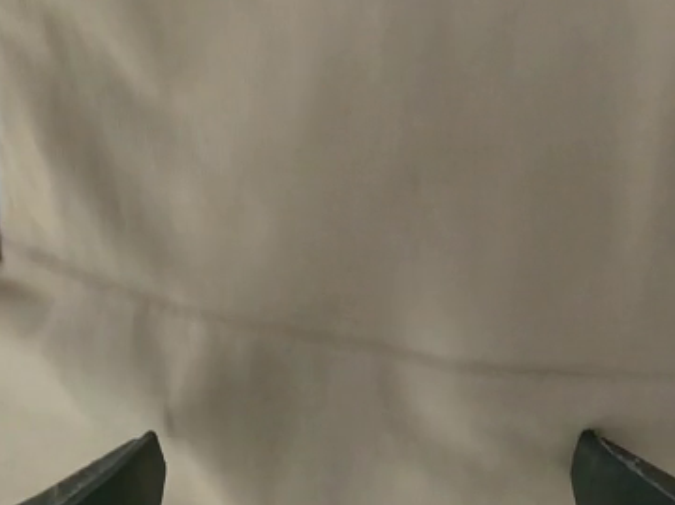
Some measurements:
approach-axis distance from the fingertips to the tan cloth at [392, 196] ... 4.0 cm
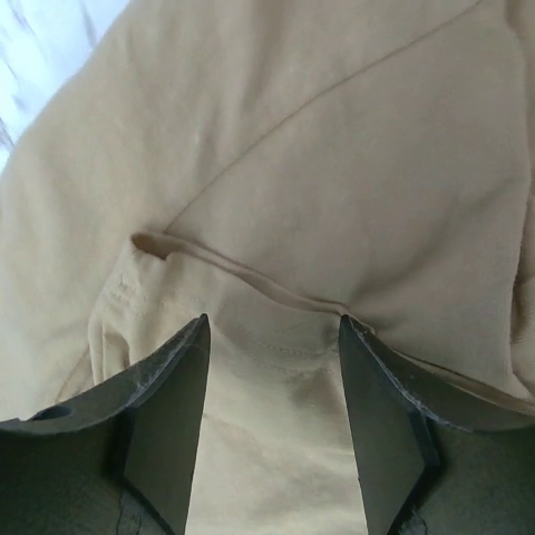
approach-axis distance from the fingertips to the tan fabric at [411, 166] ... 2.7 cm
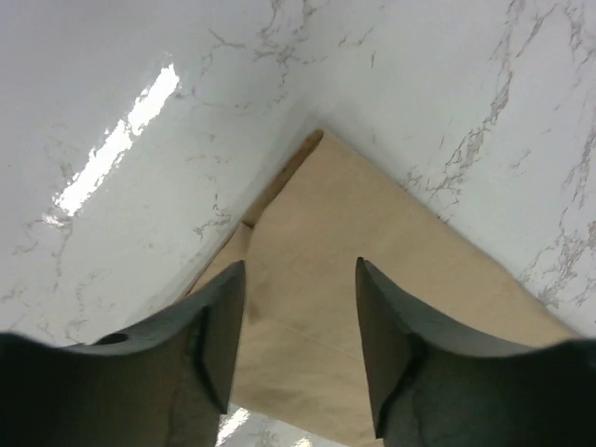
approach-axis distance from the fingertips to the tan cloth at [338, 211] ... 8.3 cm
